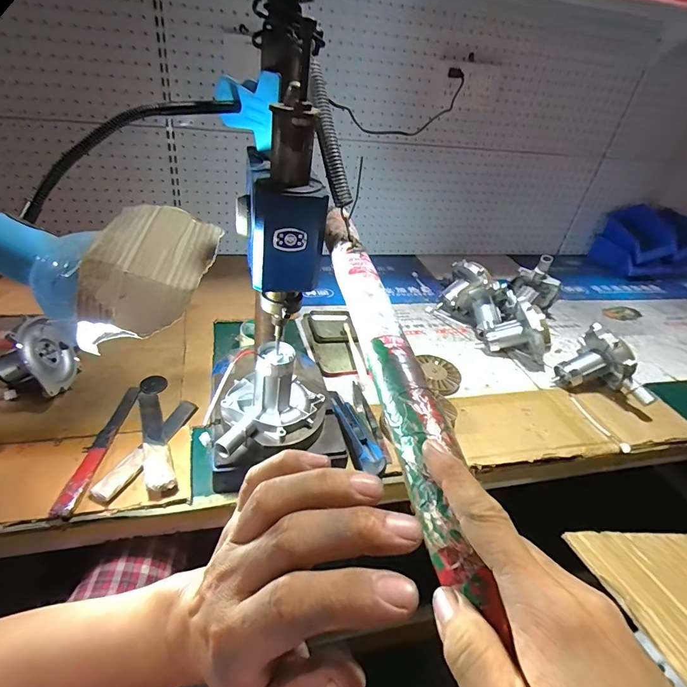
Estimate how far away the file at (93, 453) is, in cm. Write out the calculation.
Edges: (135, 387), (56, 518)
True size ≈ 22.9 cm
Size in pixels = √((135 − 56)² + (518 − 387)²) = 153 px
Focal length ≈ 390 px
Distance from the camera = focal length × true size / size in pixels = 390 × 22.9 / 153 = 58.4 cm
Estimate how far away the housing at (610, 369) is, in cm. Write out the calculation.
Edges: (554, 374), (654, 396)
True size ≈ 19.6 cm
Size in pixels = √((654 − 554)² + (396 − 374)²) = 102 px
Distance from the camera = focal length × true size / size in pixels = 390 × 19.6 / 102 = 74.9 cm
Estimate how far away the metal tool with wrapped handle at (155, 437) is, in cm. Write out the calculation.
Edges: (149, 376), (161, 498)
True size ≈ 19.4 cm
Size in pixels = √((161 − 149)² + (498 − 376)²) = 123 px
Distance from the camera = focal length × true size / size in pixels = 390 × 19.4 / 123 = 61.5 cm
